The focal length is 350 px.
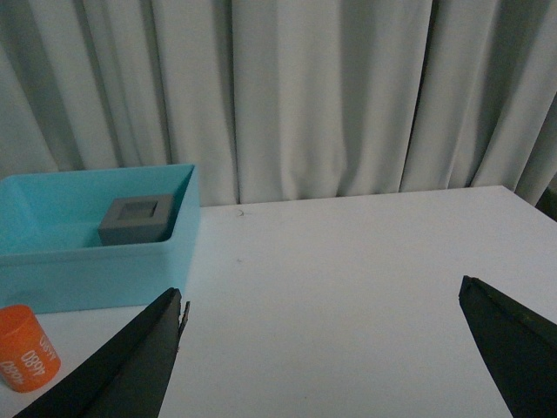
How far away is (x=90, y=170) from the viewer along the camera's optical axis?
1.989ft

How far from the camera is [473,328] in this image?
0.098 metres

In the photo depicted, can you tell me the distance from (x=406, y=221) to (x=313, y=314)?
0.927 feet

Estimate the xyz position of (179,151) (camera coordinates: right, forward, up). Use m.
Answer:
(-0.174, 0.606, 0.107)

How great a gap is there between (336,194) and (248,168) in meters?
0.195

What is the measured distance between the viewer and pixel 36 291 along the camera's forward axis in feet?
1.406

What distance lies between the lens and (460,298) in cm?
10.5

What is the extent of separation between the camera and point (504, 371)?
0.084 metres

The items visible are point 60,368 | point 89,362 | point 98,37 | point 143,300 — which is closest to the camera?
point 89,362

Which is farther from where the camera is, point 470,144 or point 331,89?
point 470,144

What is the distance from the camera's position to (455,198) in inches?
27.14

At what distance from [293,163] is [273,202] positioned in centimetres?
8.8

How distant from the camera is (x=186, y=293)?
0.483 m

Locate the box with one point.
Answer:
(88, 271)

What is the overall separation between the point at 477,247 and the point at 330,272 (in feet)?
0.819

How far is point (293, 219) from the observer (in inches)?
25.20

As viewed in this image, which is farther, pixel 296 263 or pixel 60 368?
pixel 296 263

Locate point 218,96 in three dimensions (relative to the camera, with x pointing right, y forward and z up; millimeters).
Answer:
(-102, 578, 196)
